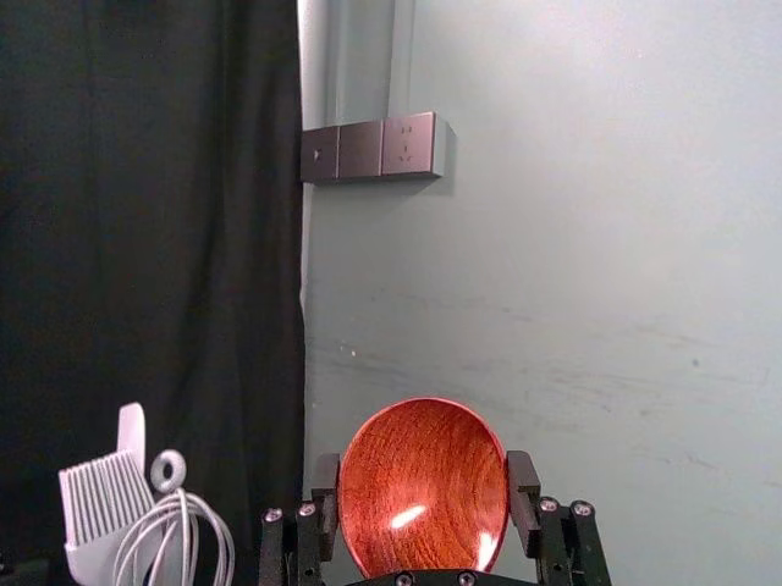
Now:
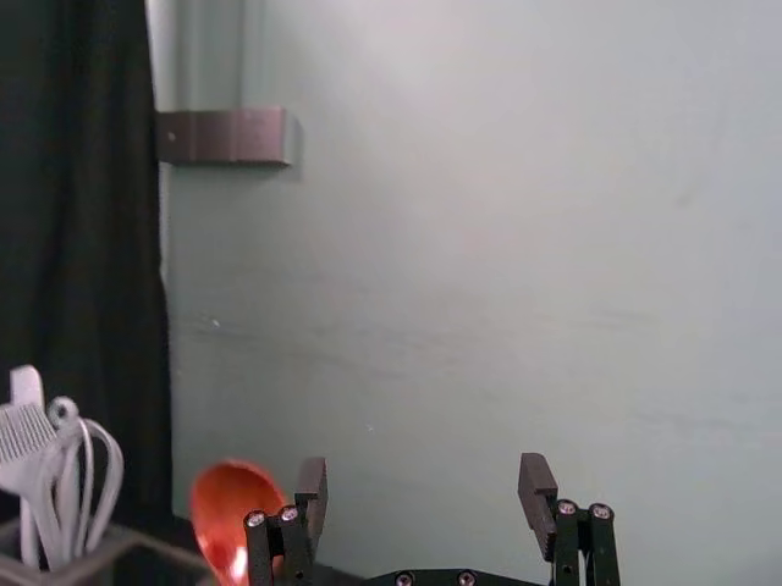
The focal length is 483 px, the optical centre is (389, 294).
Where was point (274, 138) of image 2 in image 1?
[424, 147]
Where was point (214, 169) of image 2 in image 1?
[357, 186]
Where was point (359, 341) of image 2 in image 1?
[520, 382]
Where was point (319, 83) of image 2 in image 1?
[476, 82]
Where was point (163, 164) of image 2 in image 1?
[306, 184]
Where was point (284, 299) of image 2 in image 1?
[429, 329]
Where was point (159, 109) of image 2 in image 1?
[305, 127]
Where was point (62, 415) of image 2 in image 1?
[168, 475]
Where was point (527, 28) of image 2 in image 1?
out of view
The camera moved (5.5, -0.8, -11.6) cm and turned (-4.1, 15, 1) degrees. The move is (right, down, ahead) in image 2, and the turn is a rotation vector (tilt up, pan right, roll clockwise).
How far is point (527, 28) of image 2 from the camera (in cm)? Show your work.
Same point in image 1: out of view, so can't triangulate
Depth ≈ 67.5 cm
